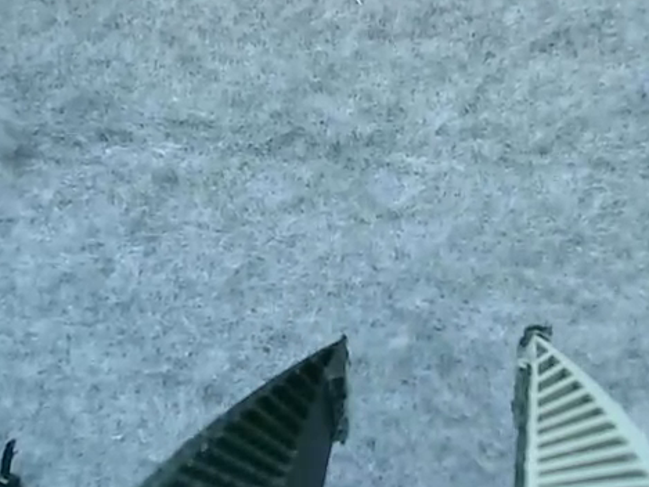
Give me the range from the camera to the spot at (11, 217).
17.7 cm
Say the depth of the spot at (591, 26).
15.7 cm
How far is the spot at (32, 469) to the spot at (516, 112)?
15.1 cm
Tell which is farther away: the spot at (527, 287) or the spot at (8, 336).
the spot at (8, 336)
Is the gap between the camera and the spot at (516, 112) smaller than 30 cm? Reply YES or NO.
YES
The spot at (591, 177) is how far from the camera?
14.9 cm
